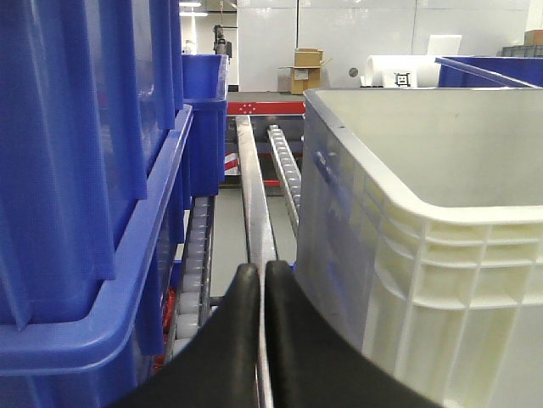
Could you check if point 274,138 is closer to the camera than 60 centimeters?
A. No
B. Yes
A
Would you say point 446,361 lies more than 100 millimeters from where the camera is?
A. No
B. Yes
B
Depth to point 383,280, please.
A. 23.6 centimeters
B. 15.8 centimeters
A
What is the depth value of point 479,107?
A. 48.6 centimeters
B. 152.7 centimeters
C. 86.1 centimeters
A
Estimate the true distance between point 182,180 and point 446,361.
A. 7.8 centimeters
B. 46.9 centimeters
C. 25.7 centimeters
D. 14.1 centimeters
B
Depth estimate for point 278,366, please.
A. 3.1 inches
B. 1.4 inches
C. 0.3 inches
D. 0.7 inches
A
